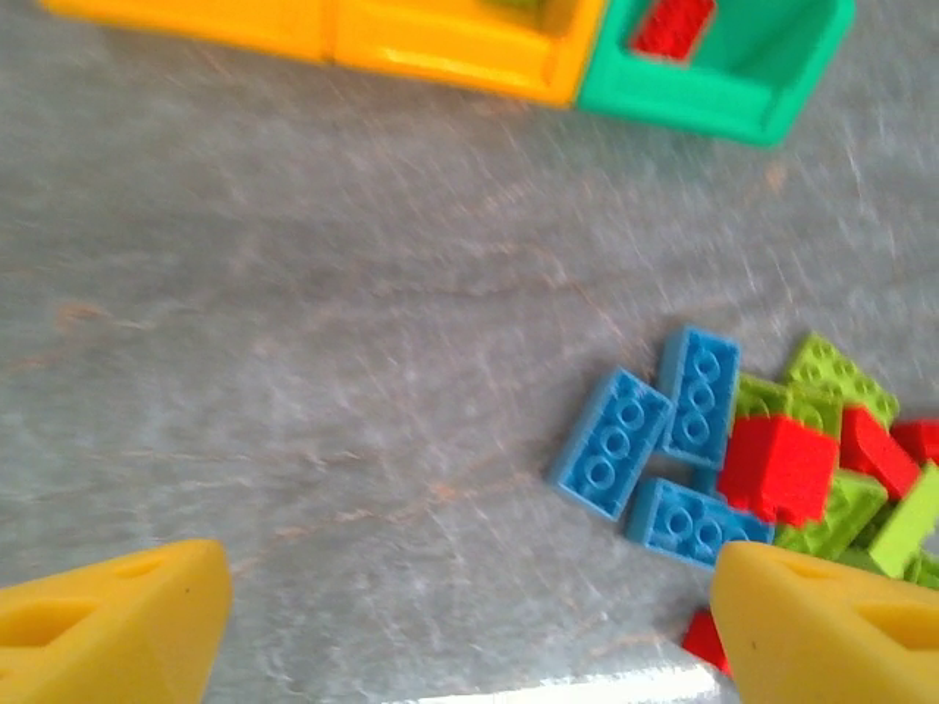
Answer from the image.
Align with the light blue brick at column 699, row 367: left or right?
Answer:
right
What is the remaining forward travel for the fingers to reach the lime green brick at column 819, row 367?
Answer:
0.211 m
lateral offset of the lime green brick at column 819, row 367 from the gripper fingers?
Answer:
right 0.190 m
how far forward must the claw go to be level with the light blue brick at column 699, row 367
Answer:
0.194 m
